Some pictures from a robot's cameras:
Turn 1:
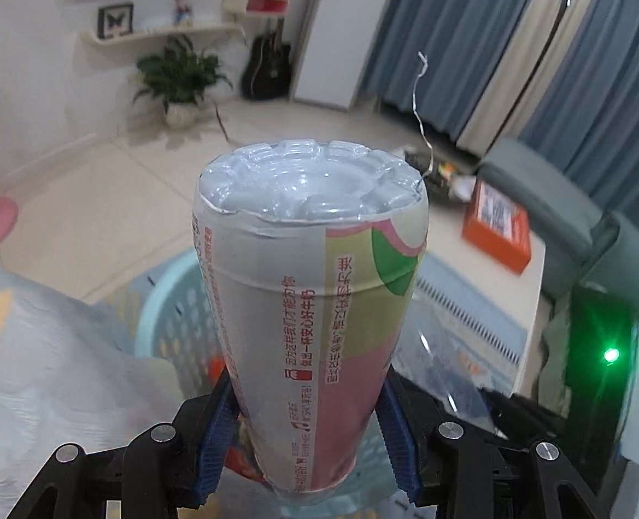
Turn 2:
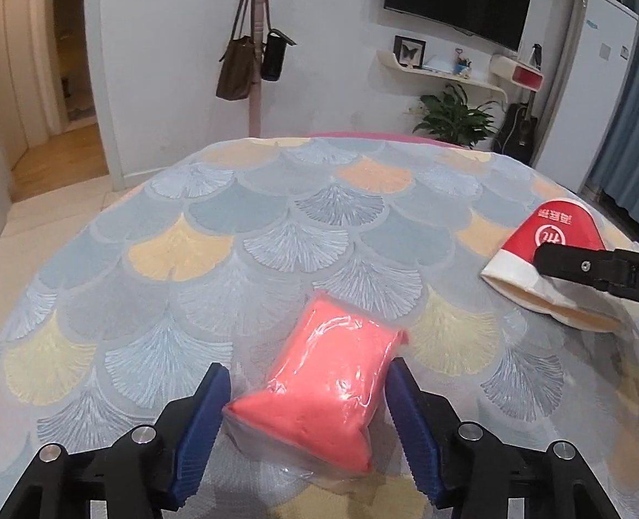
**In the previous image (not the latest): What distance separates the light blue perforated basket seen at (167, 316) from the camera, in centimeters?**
about 26 centimetres

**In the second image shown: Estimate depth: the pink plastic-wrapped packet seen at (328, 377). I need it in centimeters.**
about 10 centimetres

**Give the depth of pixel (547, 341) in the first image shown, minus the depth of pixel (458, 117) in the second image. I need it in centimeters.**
-48 centimetres

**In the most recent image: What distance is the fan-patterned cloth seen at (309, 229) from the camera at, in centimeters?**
about 19 centimetres

